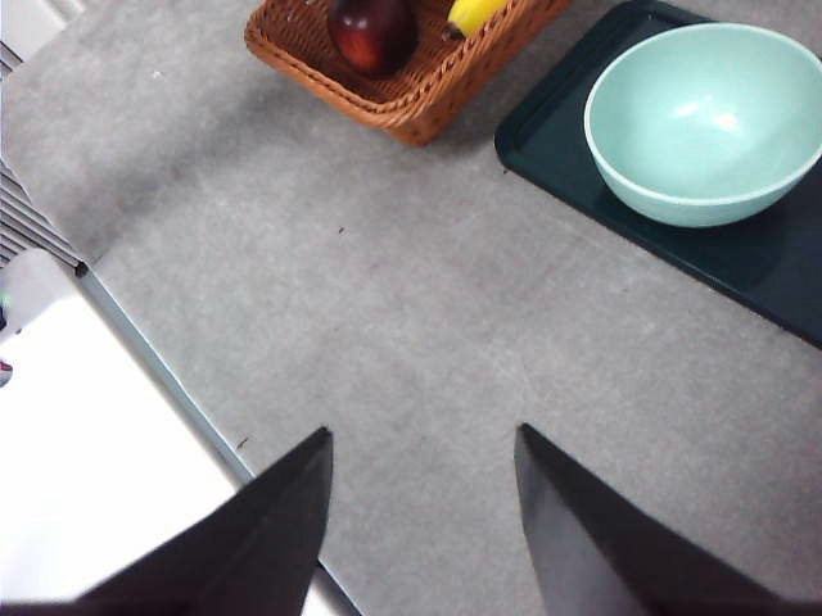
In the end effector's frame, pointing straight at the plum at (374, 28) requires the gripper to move up.
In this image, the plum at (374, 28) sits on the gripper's left.
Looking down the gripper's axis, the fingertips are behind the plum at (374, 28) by 351 millimeters.
